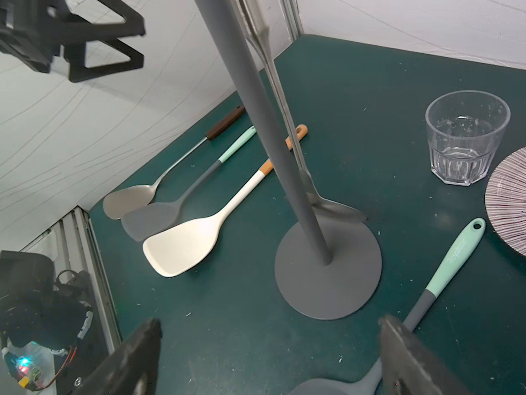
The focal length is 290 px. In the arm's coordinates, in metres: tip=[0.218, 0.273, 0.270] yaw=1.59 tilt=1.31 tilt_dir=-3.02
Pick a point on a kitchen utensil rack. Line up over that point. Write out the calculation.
Kitchen utensil rack: at (332, 288)
Spot straight below the gripper: below the picture
Offset right in the picture ≈ 0.000 m
Offset up in the picture ≈ 0.134 m
Picture right, in the arm's axes = (cos(yaw), sin(yaw)) = (cos(1.59), sin(1.59)) = (-0.019, 1.000)
Picture up, in the arm's axes = (-sin(yaw), cos(yaw)) = (-1.000, -0.019)
Move = offset right × picture right + offset up × picture up = 0.000 × (-0.019, 1.000) + 0.134 × (-1.000, -0.019) = (-0.134, -0.003) m
New position = tip + move = (0.218, 0.273) + (-0.134, -0.003) = (0.084, 0.270) m
Length of the move = √((-0.134)² + (-0.003)²) = 0.134 m
Lined up already (within 0.02 m)? 0.134 ≥ 0.02, so no
